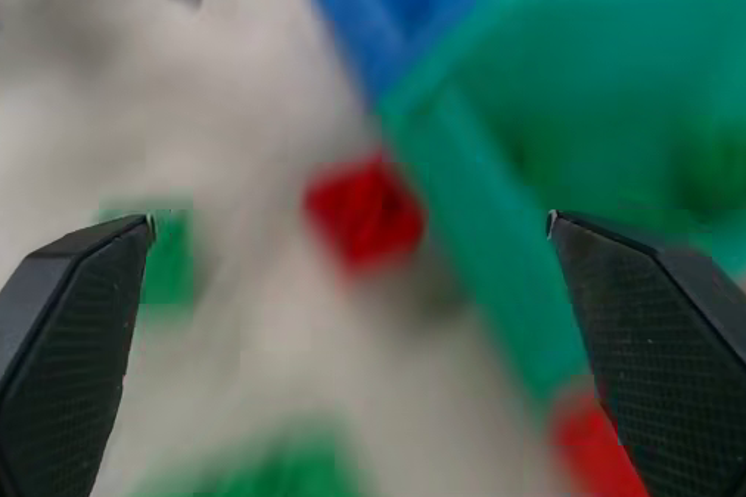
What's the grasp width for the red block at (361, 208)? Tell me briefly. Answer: About 0.036 m, judging by the image.
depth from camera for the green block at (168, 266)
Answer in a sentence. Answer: The camera is 0.200 m from the green block at (168, 266).
